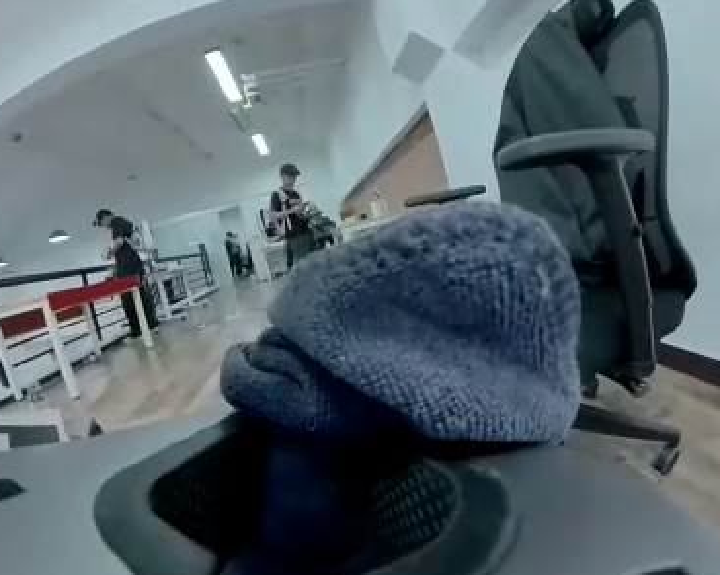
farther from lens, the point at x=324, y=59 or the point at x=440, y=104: The point at x=324, y=59.
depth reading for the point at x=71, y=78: 106 centimeters.
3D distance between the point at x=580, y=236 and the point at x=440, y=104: 132 centimeters.
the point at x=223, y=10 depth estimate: 115 centimeters.
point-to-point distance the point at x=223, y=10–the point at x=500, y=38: 153 centimeters.
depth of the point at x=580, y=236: 61 centimeters.
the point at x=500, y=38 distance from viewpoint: 107 centimeters.
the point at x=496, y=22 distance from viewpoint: 101 centimeters.
